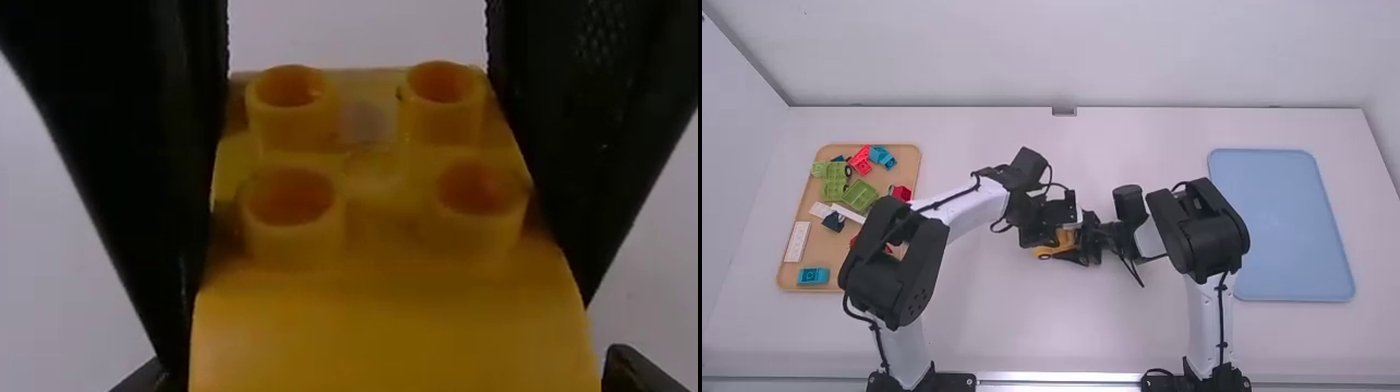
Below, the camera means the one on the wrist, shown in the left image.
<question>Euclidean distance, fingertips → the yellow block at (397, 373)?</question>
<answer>around 4.6 cm</answer>
